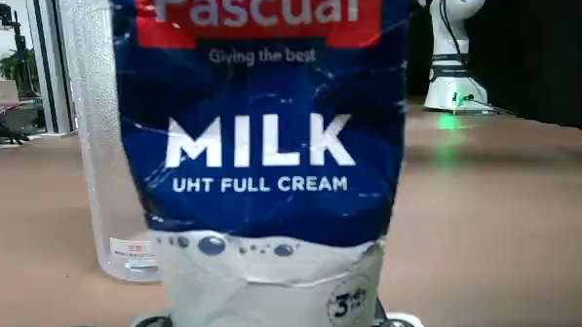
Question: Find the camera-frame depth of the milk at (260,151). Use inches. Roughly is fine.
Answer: roughly 3 in

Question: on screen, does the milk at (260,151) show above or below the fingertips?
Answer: above

